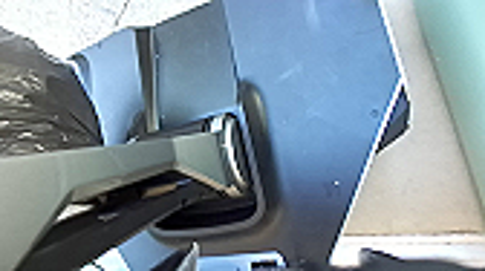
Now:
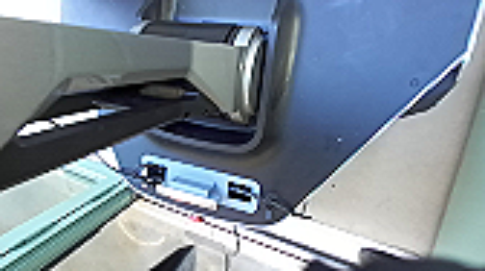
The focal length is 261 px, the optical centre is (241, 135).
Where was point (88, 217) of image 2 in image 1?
out of view
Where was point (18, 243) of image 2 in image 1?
out of view
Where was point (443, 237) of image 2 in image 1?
out of view
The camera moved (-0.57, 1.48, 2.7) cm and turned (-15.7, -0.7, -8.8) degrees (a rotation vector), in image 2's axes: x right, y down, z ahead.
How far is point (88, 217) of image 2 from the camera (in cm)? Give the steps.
Same point in image 1: out of view, so can't triangulate
Depth ≈ 85.3 cm
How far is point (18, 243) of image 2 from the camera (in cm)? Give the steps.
Same point in image 1: out of view, so can't triangulate
Depth ≈ 71.2 cm
